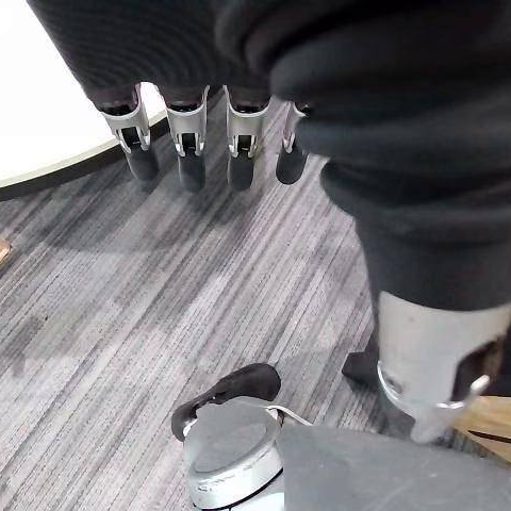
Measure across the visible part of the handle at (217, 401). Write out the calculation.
True span: about 20.2 cm
Edges: (172, 423), (277, 374)
Span in the image = sqrt((277 - 172)^2 + (423 - 374)^2) = 116 px
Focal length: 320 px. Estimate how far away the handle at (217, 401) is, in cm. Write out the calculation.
Distance from the camera = focal length * true span / span in the image = 320 * 20.2 / 116 = 55.7 cm
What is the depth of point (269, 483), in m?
0.218
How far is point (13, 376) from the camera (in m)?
0.597
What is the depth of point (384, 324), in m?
0.089
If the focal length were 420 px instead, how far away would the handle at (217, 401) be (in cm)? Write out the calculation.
Distance from the camera = focal length * true span / span in the image = 420 * 20.2 / 116 = 73.1 cm
